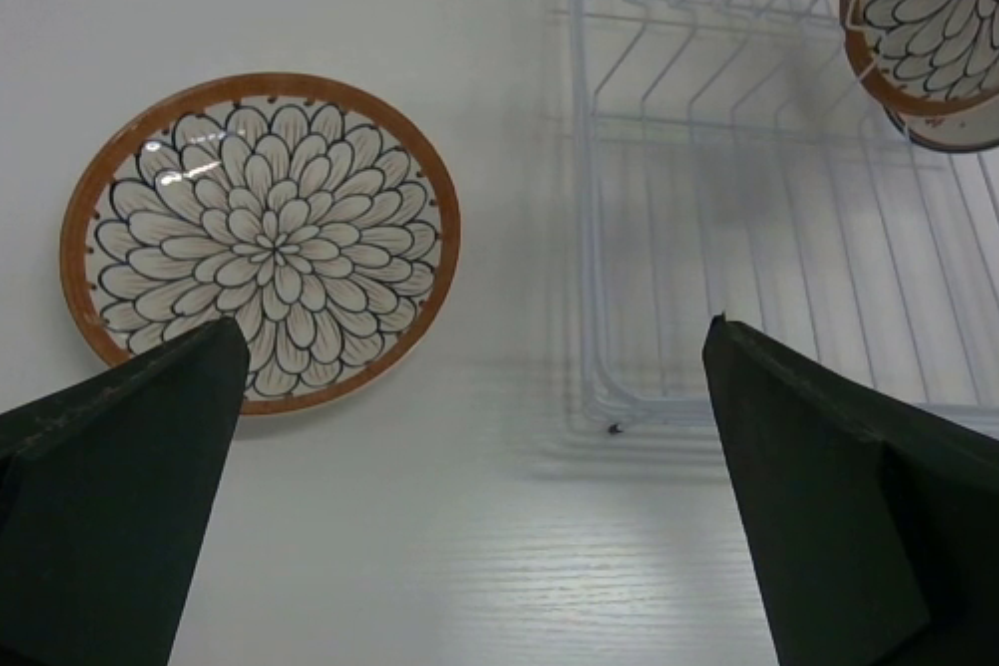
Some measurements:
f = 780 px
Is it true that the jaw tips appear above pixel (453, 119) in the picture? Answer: No.
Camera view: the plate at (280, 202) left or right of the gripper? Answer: Confirmed: left.
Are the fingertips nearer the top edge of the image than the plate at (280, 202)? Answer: No.
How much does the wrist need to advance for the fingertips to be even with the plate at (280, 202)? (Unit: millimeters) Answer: 225 mm more.
